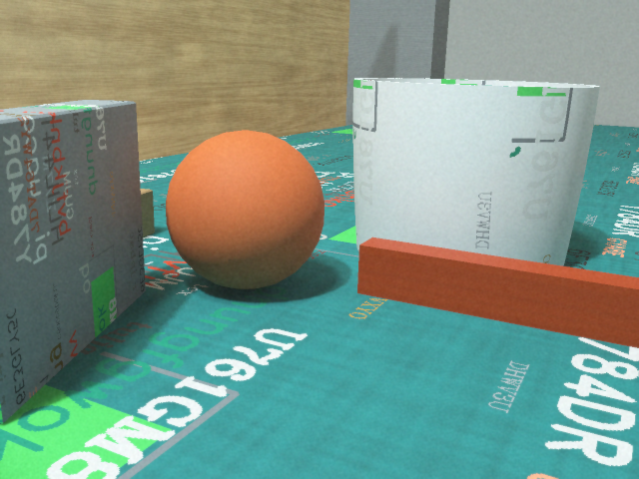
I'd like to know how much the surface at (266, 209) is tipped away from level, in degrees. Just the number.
77
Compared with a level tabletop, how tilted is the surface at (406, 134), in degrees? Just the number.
88
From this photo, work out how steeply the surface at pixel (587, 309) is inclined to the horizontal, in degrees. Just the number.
90
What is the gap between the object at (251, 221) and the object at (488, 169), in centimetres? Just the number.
3.3
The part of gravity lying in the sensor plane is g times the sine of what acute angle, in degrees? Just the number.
74
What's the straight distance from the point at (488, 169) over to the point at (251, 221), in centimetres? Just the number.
10.5
